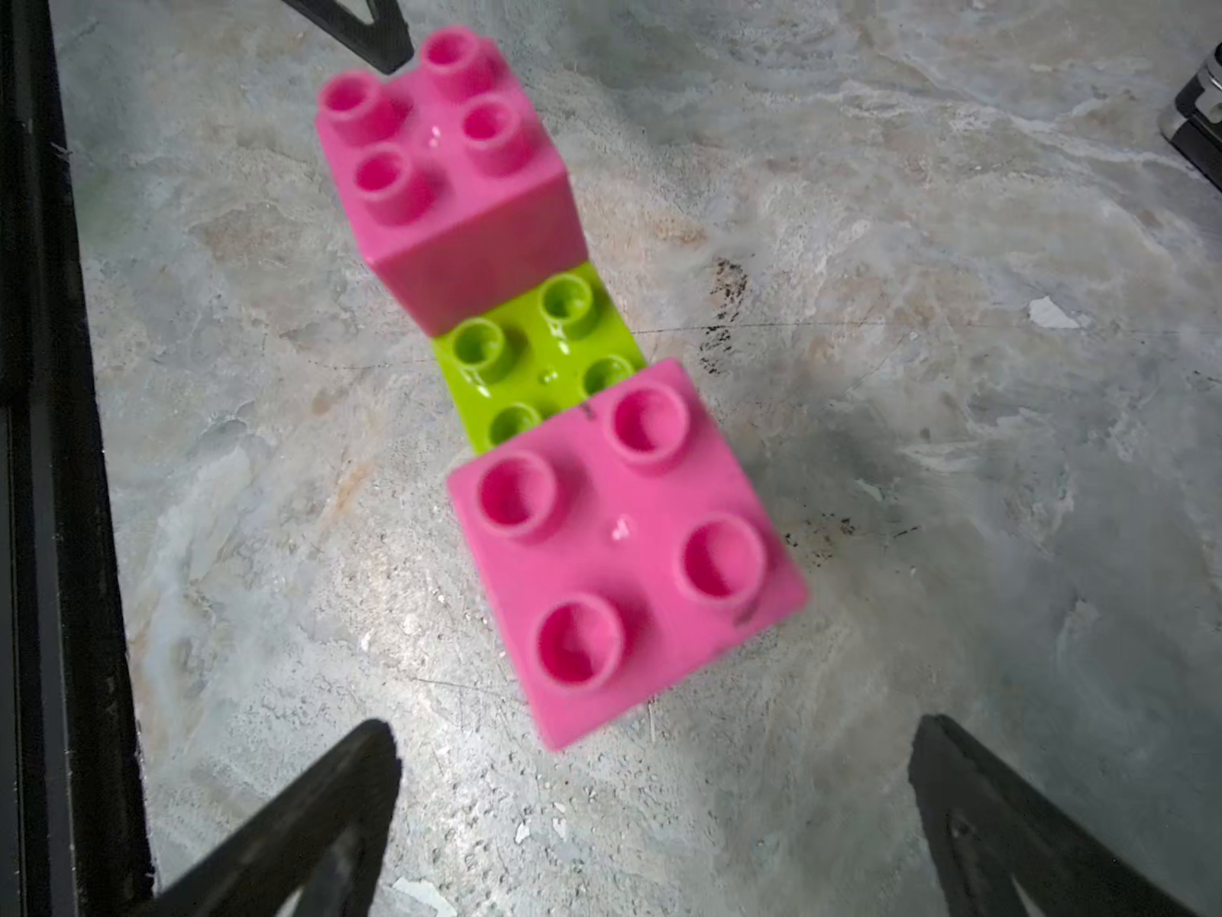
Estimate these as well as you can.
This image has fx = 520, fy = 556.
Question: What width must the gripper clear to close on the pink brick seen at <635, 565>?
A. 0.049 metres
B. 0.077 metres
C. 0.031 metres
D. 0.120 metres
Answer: C

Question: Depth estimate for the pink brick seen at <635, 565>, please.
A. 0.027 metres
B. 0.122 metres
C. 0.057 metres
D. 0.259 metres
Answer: C

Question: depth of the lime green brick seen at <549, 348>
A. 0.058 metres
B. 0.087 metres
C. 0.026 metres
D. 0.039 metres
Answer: B

